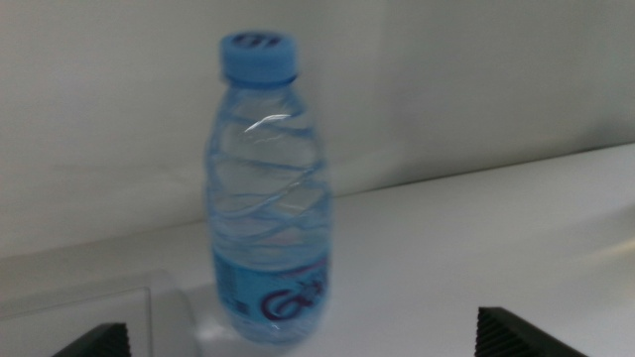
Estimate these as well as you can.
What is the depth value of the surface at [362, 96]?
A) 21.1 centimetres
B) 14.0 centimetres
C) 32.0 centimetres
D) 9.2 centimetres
C
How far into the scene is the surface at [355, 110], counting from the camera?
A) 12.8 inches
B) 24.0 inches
A
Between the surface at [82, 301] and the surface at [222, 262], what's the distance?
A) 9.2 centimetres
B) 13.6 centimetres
A
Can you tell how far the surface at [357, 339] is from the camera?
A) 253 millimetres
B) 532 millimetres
A
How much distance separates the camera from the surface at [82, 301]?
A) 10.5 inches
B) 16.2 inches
A
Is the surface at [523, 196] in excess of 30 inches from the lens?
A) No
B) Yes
A
